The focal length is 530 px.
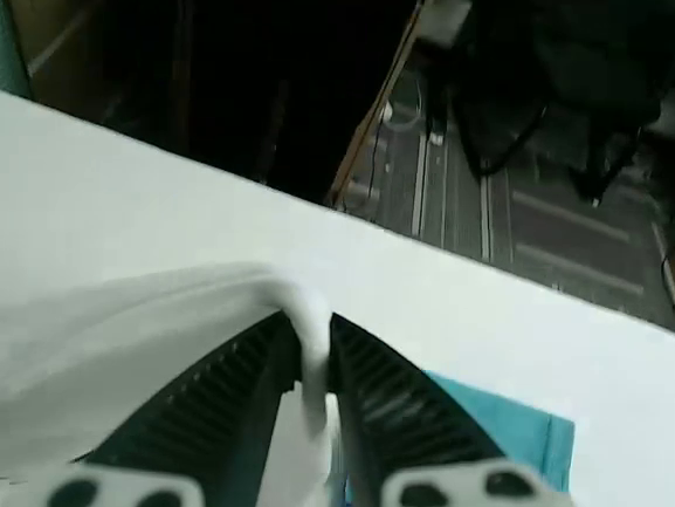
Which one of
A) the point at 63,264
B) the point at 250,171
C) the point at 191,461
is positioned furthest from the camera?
the point at 250,171

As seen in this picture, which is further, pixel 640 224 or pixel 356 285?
pixel 640 224

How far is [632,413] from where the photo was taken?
0.505 metres

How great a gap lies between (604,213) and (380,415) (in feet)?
6.957

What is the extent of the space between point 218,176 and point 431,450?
493 mm

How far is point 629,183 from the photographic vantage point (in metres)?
2.127

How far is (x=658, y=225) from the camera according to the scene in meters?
2.009

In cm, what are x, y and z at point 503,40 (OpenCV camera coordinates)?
(61.9, -79.4, 196.6)

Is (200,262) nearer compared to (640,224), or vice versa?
(200,262)

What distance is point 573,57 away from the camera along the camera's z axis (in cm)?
172.8

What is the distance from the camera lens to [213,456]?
0.282ft

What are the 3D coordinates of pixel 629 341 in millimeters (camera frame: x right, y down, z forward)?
(309, 93, 561)

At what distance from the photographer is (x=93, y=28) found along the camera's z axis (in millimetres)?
1653

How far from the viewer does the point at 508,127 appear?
2085 mm

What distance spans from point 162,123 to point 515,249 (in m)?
1.210

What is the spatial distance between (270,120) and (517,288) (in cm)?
104.2

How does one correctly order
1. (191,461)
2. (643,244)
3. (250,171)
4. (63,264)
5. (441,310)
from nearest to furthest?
1. (191,461)
2. (63,264)
3. (441,310)
4. (250,171)
5. (643,244)

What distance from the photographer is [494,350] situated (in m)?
0.507

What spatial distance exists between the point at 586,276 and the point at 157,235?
1.589 meters

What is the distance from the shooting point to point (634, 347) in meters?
0.557

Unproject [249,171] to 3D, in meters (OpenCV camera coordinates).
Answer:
(-0.266, -0.249, 1.598)

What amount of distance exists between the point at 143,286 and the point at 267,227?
13.1cm
